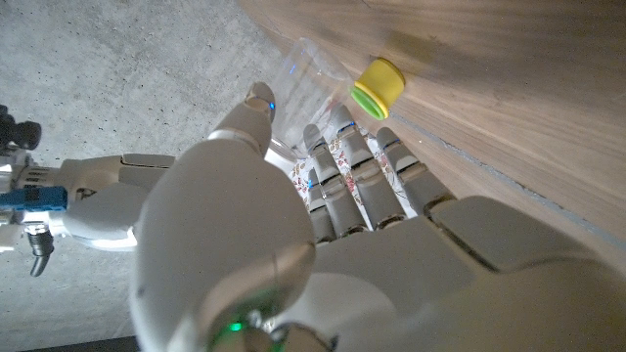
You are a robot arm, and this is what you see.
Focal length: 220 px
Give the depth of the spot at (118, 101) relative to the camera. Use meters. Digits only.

0.617

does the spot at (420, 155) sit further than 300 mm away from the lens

Yes.

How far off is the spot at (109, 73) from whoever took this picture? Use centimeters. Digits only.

57.7

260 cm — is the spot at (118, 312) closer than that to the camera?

Yes.

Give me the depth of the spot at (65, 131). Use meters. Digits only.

0.600

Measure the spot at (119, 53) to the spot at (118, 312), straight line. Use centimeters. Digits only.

111.5

